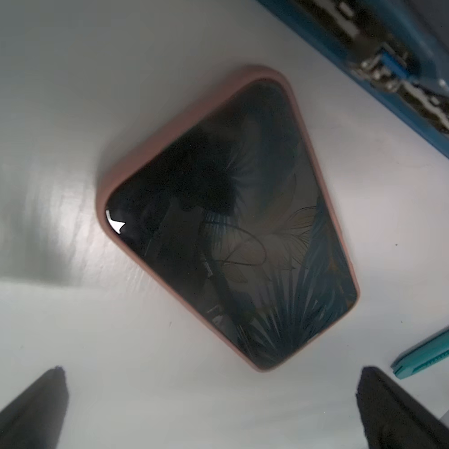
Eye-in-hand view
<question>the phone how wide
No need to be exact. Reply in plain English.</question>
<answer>The real-world width of the phone is close to 3 in.</answer>
